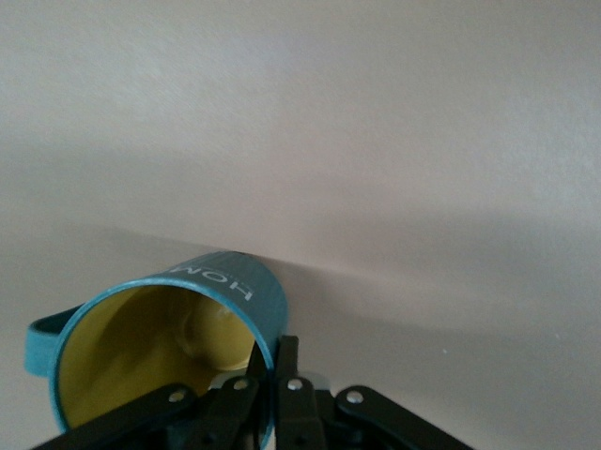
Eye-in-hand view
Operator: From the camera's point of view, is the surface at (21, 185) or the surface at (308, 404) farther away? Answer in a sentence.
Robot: The surface at (21, 185) sits farther back.
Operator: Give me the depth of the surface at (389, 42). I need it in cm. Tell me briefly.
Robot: 19.3cm, roughly.
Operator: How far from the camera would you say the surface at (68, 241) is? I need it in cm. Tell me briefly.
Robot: Depth: 23.7cm.
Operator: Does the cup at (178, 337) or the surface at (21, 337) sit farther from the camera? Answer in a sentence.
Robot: It would be the surface at (21, 337).
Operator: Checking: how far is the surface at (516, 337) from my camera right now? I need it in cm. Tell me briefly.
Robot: Looks like 21.6cm.
